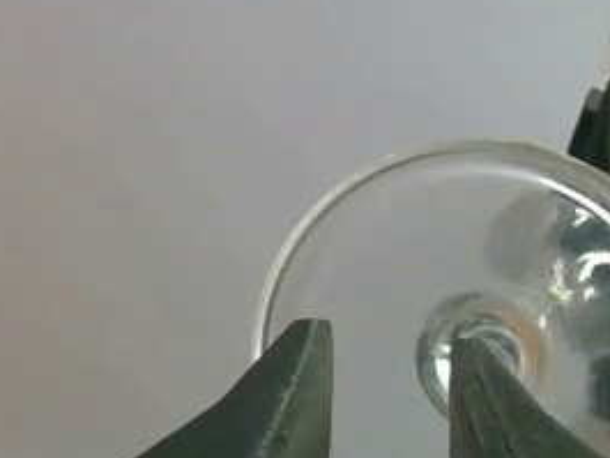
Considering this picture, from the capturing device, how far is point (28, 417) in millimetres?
801

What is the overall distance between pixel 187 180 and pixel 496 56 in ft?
0.86

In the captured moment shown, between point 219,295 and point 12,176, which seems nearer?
point 12,176

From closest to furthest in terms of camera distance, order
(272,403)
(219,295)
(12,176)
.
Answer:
(272,403)
(12,176)
(219,295)

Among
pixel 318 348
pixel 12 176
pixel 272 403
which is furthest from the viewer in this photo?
pixel 12 176

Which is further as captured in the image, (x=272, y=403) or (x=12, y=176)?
(x=12, y=176)

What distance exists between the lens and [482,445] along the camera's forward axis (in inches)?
3.82

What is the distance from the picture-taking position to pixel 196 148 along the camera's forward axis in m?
0.76

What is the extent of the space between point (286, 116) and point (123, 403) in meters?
0.27

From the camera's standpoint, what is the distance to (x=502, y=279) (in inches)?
6.79

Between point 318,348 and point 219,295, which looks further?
point 219,295

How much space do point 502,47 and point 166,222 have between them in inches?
11.77

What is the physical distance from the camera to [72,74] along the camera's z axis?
0.71m

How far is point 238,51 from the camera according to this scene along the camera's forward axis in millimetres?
736

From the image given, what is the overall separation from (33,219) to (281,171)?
0.19 metres

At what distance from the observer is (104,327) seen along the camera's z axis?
791 mm

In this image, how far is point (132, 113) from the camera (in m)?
0.73

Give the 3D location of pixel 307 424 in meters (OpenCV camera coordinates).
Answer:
(0.000, 0.022, 0.112)

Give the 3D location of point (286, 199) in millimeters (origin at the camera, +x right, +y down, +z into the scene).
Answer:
(-13, -24, 790)

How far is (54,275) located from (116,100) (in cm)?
14.2

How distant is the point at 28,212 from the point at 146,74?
13.3 cm

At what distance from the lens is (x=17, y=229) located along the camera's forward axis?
2.438 ft

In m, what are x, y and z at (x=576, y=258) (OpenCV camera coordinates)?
(0.047, 0.005, 0.170)
